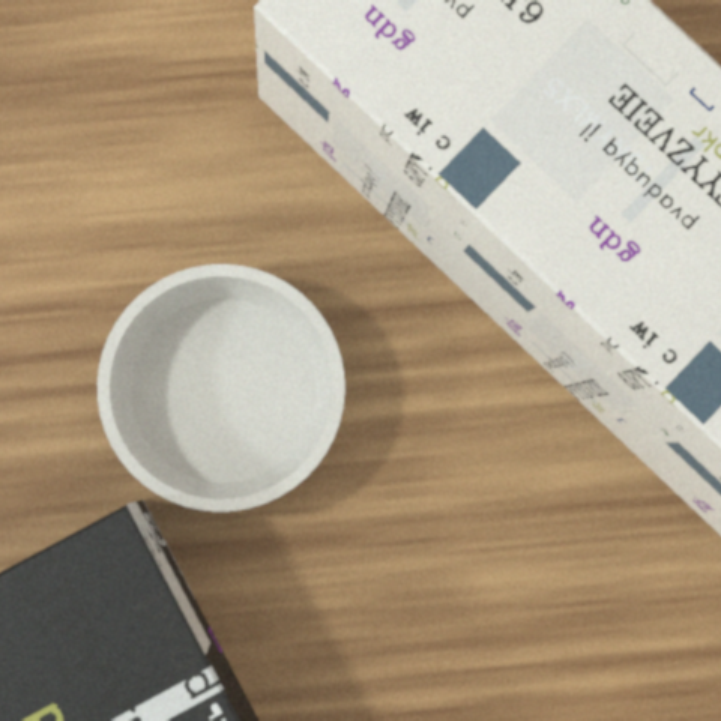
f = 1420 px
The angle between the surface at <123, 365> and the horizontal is 75 deg.
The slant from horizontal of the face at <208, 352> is 0 deg.
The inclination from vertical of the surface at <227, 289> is 16 deg.
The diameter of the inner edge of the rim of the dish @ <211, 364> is 2.0 inches.
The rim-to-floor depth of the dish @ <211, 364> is 0.6 inches.
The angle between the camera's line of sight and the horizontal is 85 deg.
